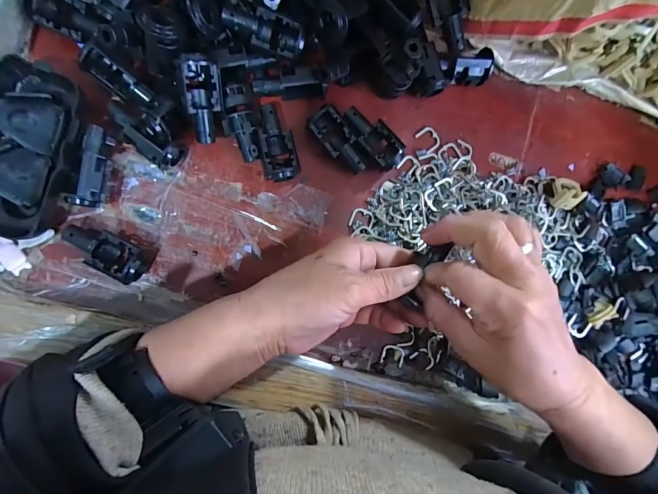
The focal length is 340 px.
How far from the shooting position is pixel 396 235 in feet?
0.877

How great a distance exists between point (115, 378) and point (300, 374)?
119mm

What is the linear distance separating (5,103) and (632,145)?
49.0cm

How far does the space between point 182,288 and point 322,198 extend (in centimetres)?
12.5

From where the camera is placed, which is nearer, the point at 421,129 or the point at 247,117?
the point at 247,117

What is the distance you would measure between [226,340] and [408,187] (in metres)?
0.176

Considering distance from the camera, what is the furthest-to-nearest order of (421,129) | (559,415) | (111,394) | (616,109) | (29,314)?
(616,109)
(421,129)
(29,314)
(559,415)
(111,394)

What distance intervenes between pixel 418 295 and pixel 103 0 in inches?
11.00

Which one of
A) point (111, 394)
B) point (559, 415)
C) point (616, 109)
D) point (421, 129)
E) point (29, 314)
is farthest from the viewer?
point (616, 109)

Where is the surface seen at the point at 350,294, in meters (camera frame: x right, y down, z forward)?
(0.012, 0.027, 0.196)

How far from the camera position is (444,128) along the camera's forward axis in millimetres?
283

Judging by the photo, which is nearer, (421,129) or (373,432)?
(373,432)

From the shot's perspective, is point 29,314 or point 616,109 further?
point 616,109

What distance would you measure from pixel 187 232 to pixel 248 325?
0.102 meters

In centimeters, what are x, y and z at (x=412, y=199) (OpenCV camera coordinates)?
(6.6, -3.8, 27.1)

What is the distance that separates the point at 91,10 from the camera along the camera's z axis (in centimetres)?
22.4

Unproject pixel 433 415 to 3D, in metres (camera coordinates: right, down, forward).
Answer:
(0.082, 0.132, 0.269)

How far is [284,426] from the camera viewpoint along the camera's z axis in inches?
8.90

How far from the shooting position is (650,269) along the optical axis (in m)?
0.295

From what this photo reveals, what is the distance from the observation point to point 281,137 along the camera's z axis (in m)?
0.250

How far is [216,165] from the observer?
25.6cm

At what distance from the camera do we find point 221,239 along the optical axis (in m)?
0.256

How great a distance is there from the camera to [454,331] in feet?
0.687
